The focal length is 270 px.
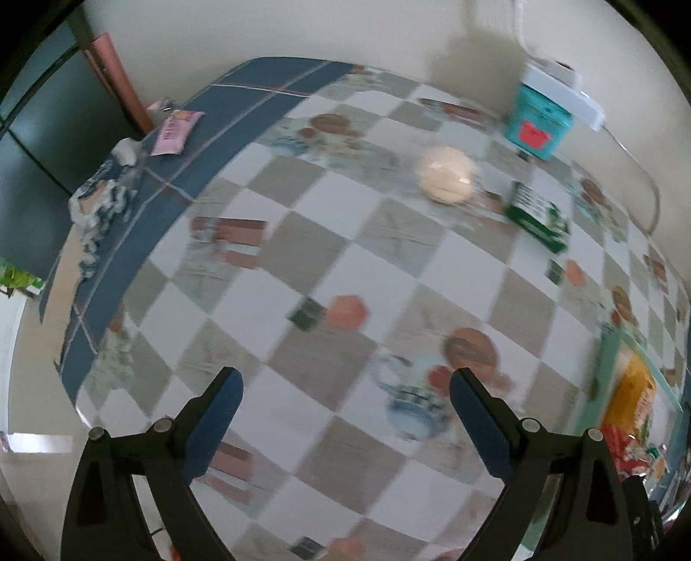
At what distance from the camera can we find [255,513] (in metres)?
0.152

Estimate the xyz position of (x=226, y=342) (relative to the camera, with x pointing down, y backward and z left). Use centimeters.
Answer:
(3.7, -20.0, 9.6)

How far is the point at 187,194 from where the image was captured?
0.833 feet

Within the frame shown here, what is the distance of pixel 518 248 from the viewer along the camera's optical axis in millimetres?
213

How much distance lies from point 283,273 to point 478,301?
16.4cm

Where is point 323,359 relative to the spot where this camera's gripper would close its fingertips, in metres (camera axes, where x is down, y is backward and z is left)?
(0.012, -0.063, 0.015)

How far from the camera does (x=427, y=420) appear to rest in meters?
0.175

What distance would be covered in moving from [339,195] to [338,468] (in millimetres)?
234

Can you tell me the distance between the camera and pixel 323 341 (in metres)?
0.197

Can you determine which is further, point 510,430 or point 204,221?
point 204,221

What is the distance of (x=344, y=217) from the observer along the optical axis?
230 millimetres

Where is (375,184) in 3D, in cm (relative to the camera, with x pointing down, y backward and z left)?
(-10.9, -24.1, -3.0)

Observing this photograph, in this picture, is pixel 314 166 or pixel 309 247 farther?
pixel 314 166

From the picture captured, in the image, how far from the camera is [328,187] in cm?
24.2

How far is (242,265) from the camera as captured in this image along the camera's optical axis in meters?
0.221

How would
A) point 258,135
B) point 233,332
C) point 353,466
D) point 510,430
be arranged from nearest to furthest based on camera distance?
1. point 510,430
2. point 353,466
3. point 233,332
4. point 258,135

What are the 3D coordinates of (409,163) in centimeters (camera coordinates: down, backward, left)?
(-14.1, -24.9, -6.9)

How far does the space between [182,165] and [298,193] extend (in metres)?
0.187

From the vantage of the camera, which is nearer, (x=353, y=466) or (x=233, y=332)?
(x=353, y=466)

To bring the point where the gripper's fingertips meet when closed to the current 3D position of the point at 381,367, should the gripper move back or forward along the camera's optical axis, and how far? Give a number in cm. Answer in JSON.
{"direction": "forward", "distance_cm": 5.9}

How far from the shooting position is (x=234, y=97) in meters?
0.323

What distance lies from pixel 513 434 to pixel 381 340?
136mm

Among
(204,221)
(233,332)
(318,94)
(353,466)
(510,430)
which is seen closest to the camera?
(510,430)

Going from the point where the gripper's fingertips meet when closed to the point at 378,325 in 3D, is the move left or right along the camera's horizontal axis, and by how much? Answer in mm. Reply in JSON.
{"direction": "right", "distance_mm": 26}

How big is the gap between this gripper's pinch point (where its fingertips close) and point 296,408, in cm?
7.9

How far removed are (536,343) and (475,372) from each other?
6.9 cm

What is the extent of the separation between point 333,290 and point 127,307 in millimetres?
224
